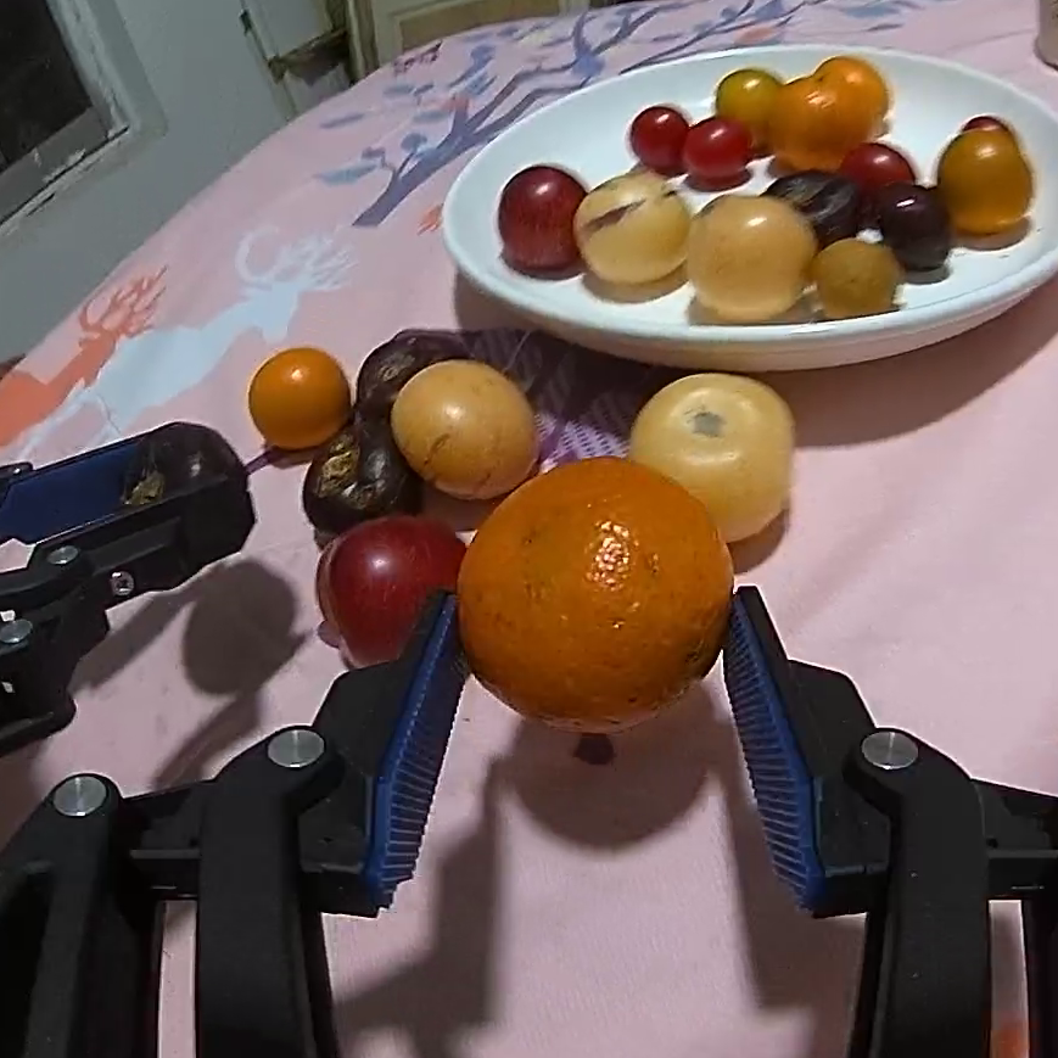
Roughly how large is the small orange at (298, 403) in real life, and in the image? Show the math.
Physical span: about 3.6 cm
Endpoints: (298, 347), (298, 452)
Apparent span = 452 - 347 = 105 px
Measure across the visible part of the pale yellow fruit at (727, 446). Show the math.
Physical span: about 4.2 cm
Endpoints: (661, 388), (789, 501)
Apparent span = sqrt((789 - 661)^2 + (501 - 388)^2) = 171 px
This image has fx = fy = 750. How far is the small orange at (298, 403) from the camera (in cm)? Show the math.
Distance from the camera = focal length * physical span / apparent span = 750 * 3.6 / 105 = 25.7 cm
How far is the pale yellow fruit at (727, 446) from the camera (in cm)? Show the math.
Distance from the camera = focal length * physical span / apparent span = 750 * 4.2 / 171 = 18.4 cm
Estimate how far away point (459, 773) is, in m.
0.154
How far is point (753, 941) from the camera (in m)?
0.110
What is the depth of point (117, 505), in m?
0.174
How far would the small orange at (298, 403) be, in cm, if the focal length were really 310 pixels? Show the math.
Distance from the camera = focal length * physical span / apparent span = 310 * 3.6 / 105 = 10.6 cm
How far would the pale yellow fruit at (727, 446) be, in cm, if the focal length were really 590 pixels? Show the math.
Distance from the camera = focal length * physical span / apparent span = 590 * 4.2 / 171 = 14.5 cm
